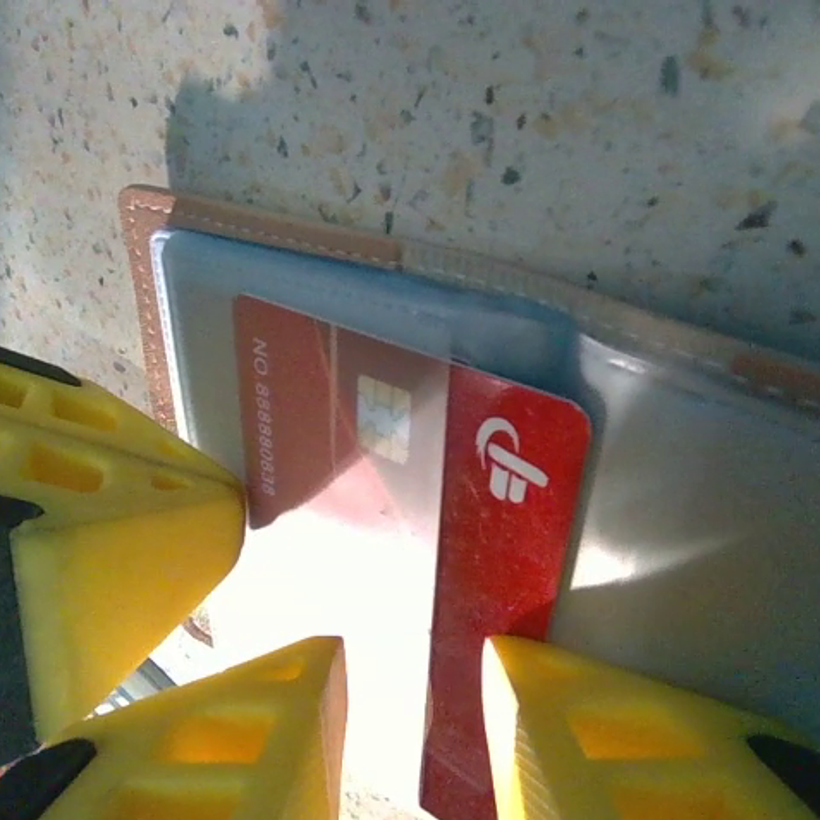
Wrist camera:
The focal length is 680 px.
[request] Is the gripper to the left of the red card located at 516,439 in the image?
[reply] Yes
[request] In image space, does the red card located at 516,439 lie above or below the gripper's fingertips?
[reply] Above
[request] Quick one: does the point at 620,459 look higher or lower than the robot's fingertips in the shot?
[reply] Higher
